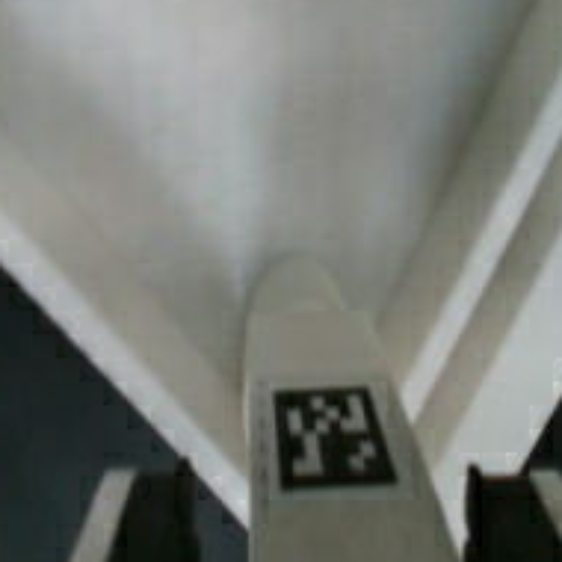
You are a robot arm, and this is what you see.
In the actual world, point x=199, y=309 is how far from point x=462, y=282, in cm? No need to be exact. Just about 8 cm.
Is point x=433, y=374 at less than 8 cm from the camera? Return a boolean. False
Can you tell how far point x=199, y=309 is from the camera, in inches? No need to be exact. Its depth is about 6 in.
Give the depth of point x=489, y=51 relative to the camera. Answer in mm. The depth is 136 mm.
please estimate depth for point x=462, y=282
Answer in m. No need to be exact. Somewhere near 0.12 m.
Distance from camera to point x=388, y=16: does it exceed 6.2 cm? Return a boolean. True
